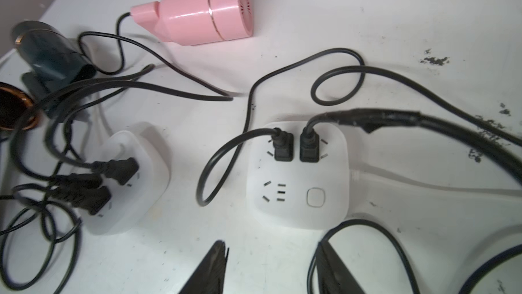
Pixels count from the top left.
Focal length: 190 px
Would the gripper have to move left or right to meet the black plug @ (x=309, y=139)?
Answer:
right
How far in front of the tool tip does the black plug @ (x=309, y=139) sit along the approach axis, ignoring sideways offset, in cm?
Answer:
8.3
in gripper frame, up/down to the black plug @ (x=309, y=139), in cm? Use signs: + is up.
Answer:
1.5
